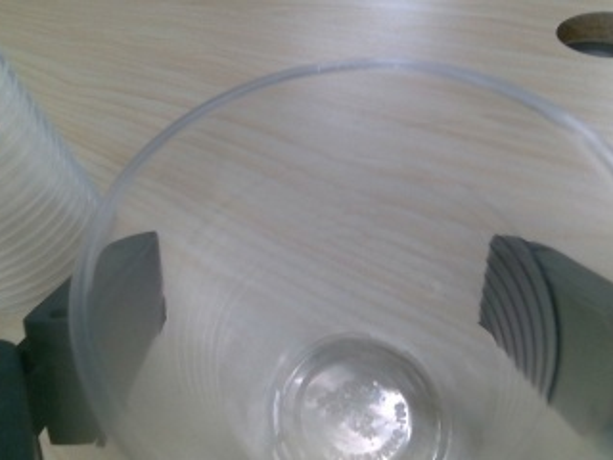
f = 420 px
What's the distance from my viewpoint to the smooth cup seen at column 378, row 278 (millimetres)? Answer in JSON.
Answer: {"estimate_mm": 152}
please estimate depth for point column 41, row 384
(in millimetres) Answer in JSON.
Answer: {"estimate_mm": 63}
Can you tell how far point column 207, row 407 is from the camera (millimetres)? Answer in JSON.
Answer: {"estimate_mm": 113}
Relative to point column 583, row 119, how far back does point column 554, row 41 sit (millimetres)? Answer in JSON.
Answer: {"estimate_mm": 43}
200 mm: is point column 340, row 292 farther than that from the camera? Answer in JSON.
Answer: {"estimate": false}
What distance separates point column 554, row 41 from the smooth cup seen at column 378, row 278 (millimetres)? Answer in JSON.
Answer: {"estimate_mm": 184}
